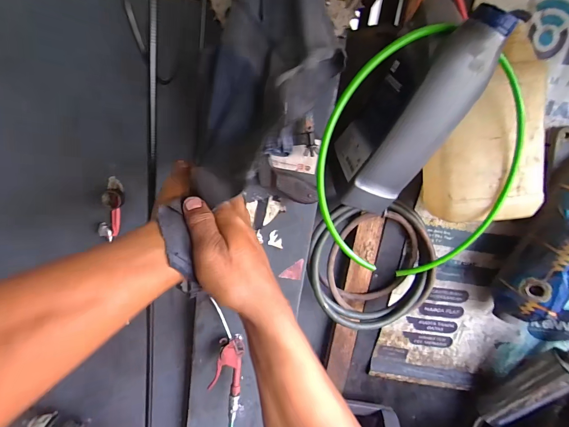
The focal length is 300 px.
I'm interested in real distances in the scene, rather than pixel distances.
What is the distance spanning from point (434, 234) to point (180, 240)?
0.62 meters

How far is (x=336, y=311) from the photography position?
2.123ft

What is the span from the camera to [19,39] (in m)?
0.53

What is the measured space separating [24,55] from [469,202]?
843 millimetres

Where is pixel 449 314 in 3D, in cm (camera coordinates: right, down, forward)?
(40.1, 24.6, 72.8)

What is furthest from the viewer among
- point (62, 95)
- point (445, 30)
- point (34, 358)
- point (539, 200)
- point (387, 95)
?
point (62, 95)

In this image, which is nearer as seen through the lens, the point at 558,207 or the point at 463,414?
the point at 558,207

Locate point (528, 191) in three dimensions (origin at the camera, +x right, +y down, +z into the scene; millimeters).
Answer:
(421, -38, 517)

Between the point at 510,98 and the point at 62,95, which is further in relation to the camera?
the point at 62,95

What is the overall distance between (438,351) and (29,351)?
0.85m

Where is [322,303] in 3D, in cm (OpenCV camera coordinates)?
(8.1, 19.4, 64.5)

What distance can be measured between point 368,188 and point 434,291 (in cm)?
36.4

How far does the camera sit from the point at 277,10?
0.39 meters

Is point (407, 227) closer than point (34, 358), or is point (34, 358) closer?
point (34, 358)

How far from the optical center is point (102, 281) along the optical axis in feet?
0.67

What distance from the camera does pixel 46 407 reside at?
755mm

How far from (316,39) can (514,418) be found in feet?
3.16

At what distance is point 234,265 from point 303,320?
611 millimetres

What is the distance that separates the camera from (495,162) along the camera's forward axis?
0.52 metres

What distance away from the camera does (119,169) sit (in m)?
0.62

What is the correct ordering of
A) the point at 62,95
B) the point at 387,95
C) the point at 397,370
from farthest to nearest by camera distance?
the point at 397,370, the point at 62,95, the point at 387,95

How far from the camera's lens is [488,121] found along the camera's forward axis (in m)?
0.51

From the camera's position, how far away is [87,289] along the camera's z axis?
0.19 m
